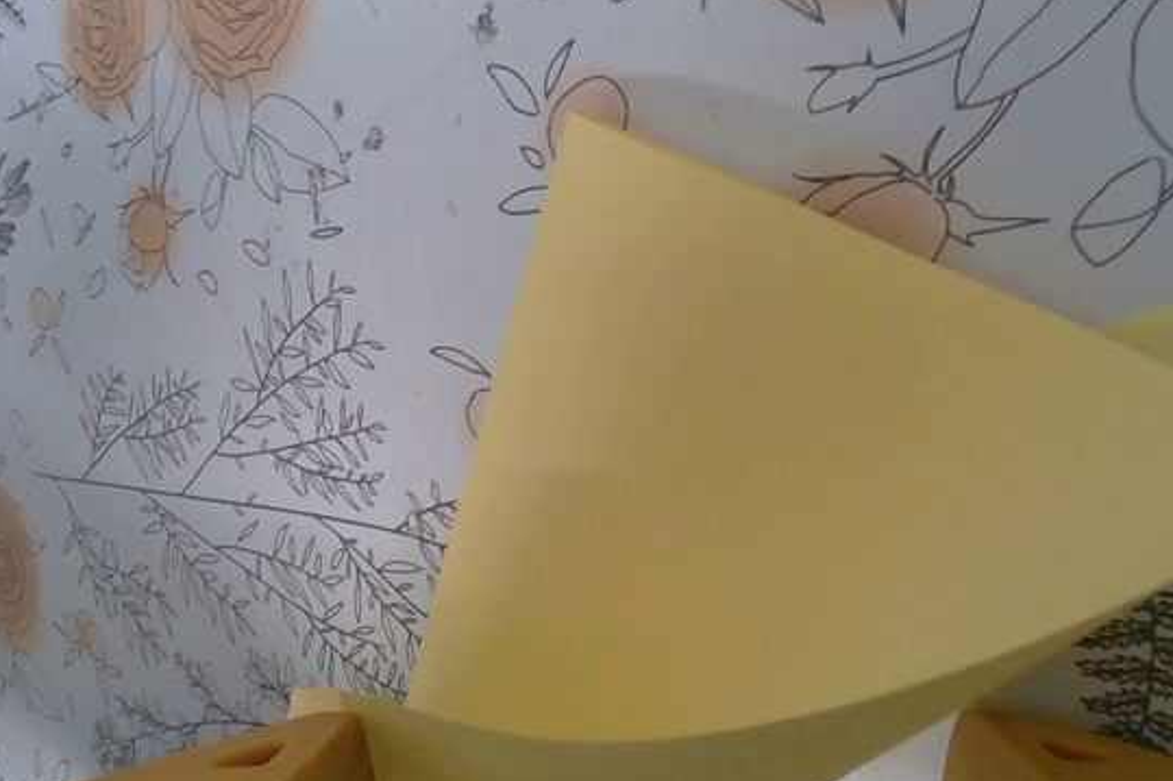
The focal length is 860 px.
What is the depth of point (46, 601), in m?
0.211
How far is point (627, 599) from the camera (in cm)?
10.9
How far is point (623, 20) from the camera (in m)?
0.103
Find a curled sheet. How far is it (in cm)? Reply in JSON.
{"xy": [806, 486], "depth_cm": 9.4}
